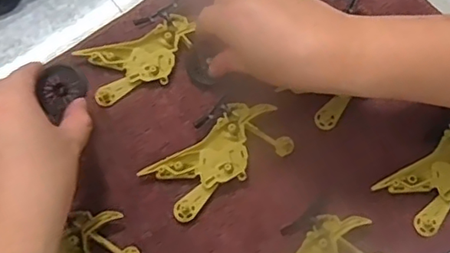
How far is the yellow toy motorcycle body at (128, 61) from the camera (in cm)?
43.9
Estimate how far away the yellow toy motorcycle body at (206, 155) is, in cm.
40.4
